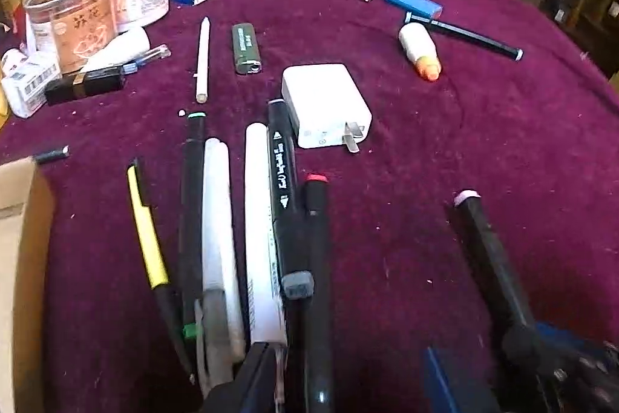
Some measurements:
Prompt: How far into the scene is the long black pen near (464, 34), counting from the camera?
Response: 0.359 m

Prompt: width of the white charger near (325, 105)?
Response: 0.049 m

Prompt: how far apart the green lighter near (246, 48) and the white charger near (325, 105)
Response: 0.112 m

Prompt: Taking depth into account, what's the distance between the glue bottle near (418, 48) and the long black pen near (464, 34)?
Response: 0.113 m

